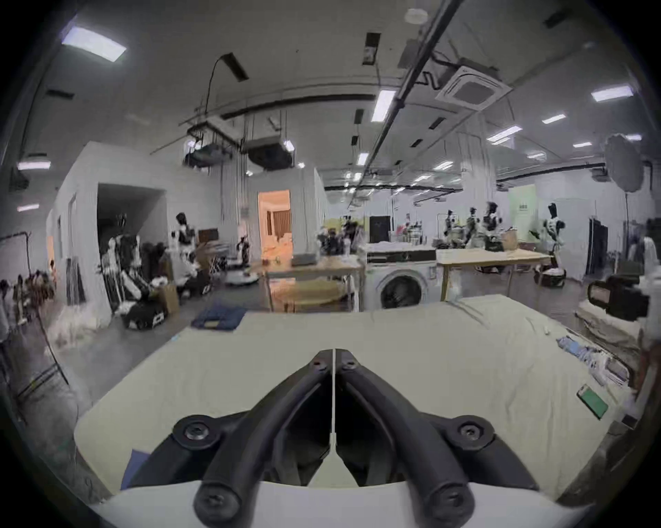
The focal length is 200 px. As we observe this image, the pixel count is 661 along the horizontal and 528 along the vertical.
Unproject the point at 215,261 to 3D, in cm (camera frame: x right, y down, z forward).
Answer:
(-259.8, -8.2, 392.7)

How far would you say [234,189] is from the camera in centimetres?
531.8

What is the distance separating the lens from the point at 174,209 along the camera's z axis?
370.0 cm

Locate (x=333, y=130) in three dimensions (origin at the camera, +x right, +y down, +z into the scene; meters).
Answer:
(0.116, -5.541, 6.866)

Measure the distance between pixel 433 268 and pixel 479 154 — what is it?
6602 millimetres

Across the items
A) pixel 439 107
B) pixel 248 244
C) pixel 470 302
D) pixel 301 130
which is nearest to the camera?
pixel 470 302

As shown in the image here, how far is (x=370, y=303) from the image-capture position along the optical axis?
1.507 metres

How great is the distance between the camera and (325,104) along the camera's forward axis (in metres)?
5.103

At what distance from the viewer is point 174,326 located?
1895 mm

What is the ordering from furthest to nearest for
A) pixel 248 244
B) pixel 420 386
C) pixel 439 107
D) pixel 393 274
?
pixel 439 107 → pixel 248 244 → pixel 393 274 → pixel 420 386

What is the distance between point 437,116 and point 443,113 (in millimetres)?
300

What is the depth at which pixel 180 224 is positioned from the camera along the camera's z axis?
2870mm

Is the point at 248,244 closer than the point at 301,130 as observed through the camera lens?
Yes

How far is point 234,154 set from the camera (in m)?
5.065

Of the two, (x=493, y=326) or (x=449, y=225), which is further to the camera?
(x=449, y=225)

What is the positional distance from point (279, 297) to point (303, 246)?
15.538ft

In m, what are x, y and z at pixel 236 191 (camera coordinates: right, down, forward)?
(-2.921, -2.273, 5.344)

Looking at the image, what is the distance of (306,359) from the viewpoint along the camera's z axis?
0.663 meters

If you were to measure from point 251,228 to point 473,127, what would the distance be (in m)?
8.646

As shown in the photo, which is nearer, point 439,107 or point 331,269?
point 331,269

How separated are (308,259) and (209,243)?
14.067ft

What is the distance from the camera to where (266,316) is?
1.048m

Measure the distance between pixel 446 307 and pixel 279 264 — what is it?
1379 millimetres
